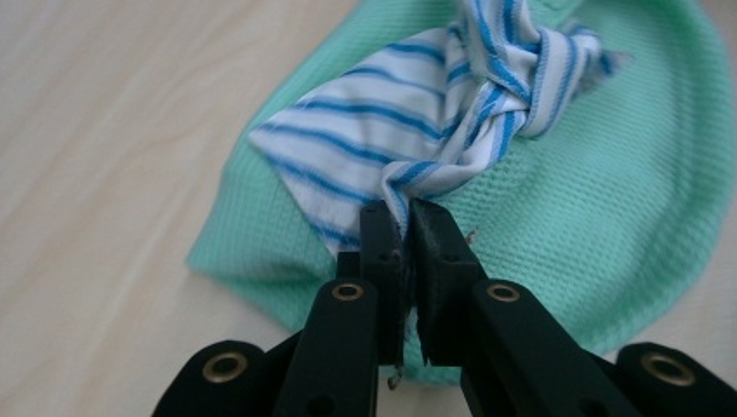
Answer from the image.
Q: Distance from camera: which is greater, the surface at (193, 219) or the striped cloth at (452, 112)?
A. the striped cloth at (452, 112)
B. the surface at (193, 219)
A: B
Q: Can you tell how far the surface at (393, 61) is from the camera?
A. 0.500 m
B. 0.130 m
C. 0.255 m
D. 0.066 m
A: B
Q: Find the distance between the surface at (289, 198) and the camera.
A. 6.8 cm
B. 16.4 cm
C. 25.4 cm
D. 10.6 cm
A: D
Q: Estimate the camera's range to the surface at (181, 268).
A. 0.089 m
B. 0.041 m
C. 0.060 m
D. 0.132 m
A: D
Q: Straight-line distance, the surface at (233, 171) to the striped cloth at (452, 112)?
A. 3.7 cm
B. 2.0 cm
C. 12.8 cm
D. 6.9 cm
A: D
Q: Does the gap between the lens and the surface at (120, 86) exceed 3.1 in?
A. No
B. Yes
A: B
